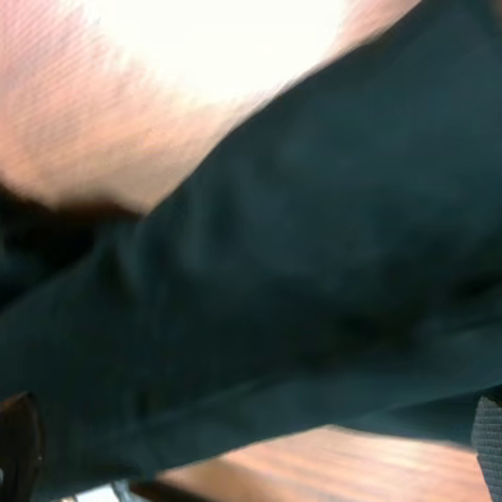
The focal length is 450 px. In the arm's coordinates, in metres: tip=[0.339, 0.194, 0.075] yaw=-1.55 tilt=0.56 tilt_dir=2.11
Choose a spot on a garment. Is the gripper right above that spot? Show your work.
Garment: at (400, 253)
Where the gripper would land: (382, 223)
Gap right in the image ≈ 0.008 m
Gap up in the image ≈ -0.008 m
Image right, in the arm's axes = (cos(yaw), sin(yaw)) = (cos(-1.55), sin(-1.55)) = (0.021, -1.000)
Image up, in the arm's axes = (-sin(yaw), cos(yaw)) = (1.000, 0.021)
Move = gap right * image right + gap up * image up = 0.008 * (0.021, -1.000) + (-0.008) * (1.000, 0.021) = (-0.008, -0.008) m
New position = tip + move = (0.339, 0.194) + (-0.008, -0.008) = (0.331, 0.186) m
Distance to move = sqrt((-0.008)^2 + (-0.008)^2) = 0.011 m
Lined up (within 0.02 m)? 0.011 < 0.02, so yes
